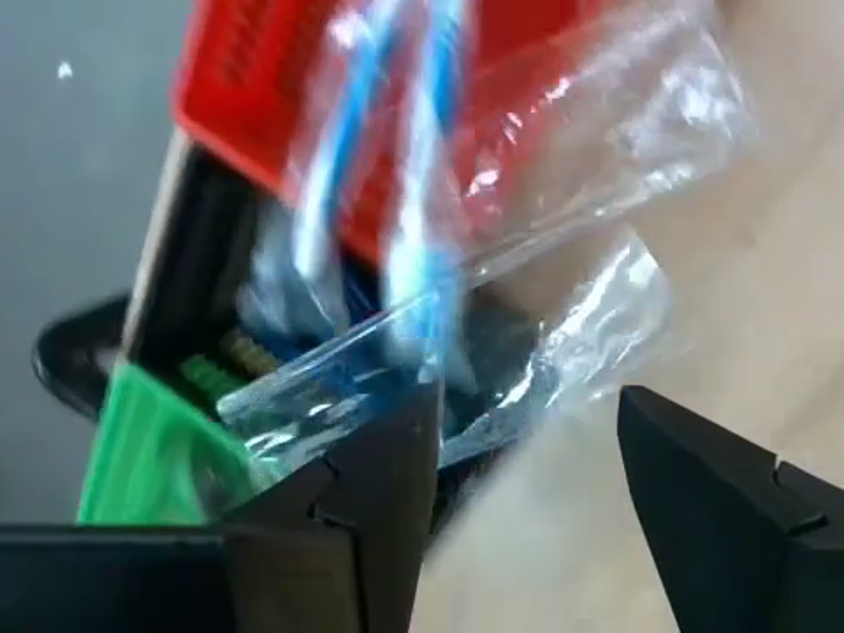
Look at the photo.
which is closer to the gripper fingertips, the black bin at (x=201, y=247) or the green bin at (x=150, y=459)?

The black bin.

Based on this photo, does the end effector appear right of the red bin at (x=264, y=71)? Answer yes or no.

Yes.

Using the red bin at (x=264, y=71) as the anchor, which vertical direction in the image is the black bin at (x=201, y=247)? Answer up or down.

Down.

